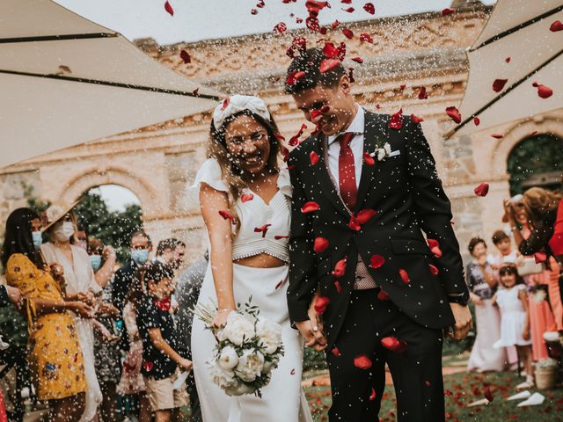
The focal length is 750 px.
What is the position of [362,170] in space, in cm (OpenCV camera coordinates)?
(35, -17, 320)

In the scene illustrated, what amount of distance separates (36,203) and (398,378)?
505 inches

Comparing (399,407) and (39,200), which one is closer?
(399,407)

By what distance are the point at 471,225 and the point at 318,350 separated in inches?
480

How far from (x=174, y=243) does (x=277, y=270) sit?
3.24m

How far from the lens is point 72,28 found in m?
4.90

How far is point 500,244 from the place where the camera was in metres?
9.37

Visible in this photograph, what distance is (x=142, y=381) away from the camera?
21.5 ft

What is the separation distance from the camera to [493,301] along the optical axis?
9.84 meters

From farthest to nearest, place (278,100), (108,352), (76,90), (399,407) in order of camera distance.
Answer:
1. (278,100)
2. (108,352)
3. (76,90)
4. (399,407)

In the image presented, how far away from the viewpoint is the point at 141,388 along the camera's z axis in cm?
656

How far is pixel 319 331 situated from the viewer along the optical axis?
3260mm

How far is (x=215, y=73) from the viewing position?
12.7m

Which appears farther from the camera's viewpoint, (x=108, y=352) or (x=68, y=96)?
(x=108, y=352)

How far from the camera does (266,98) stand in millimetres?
13383

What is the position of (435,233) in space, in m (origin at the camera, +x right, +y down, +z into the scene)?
(0.64, 0.09, 3.15)

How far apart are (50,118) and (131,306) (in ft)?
5.77

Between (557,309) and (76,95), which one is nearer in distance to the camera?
(76,95)

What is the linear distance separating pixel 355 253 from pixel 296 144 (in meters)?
0.85

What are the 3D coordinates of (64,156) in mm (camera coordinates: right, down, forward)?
(-4491, -1139, 15594)

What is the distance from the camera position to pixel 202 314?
335cm

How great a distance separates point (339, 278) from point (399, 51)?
11.6m

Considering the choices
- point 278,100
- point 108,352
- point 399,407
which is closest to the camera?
point 399,407
